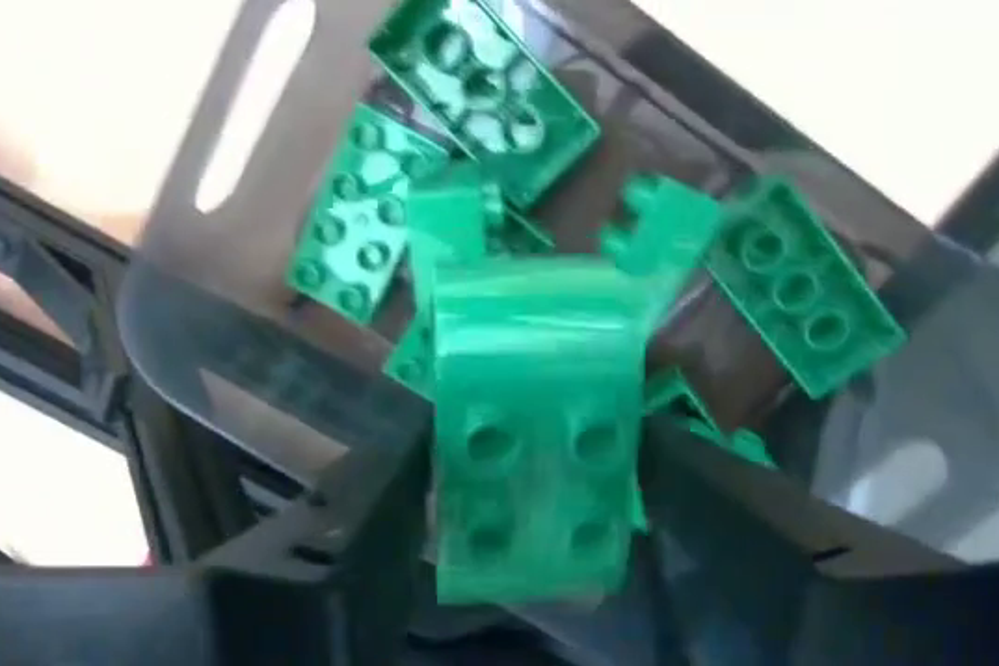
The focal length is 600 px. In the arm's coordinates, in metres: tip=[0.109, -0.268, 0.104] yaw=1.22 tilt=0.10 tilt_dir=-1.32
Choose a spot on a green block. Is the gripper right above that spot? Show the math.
Green block: pixel (536, 447)
Where the gripper would land: (527, 445)
Offset right in the picture: about 0.001 m
Offset up in the picture: about 0.008 m
Picture right, in the arm's axes = (cos(yaw), sin(yaw)) = (cos(1.22), sin(1.22)) = (0.344, 0.939)
Picture up, in the arm's axes = (-sin(yaw), cos(yaw)) = (-0.939, 0.344)
Move = offset right * picture right + offset up * picture up = 0.001 * (0.344, 0.939) + 0.008 * (-0.939, 0.344) = (-0.007, 0.004) m
Target = tip + move = (0.109, -0.268) + (-0.007, 0.004) = (0.102, -0.264) m
Distance to move = sqrt((-0.007)^2 + 0.004^2) = 0.008 m
Lined up (within 0.02 m)? 0.008 < 0.02, so yes
